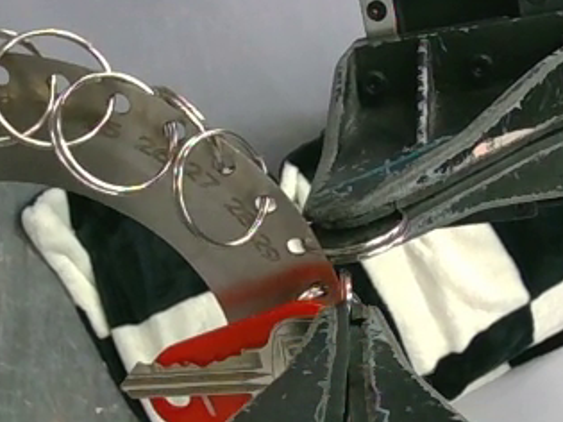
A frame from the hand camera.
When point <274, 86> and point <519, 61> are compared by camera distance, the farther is point <274, 86>.
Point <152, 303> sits 0.727 m from the camera.
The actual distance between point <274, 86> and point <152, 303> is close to 0.265 m.
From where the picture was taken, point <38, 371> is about 0.648 m away.
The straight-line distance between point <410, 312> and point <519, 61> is 0.543 m.
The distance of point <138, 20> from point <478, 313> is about 0.437 m.
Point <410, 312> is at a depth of 0.728 m.
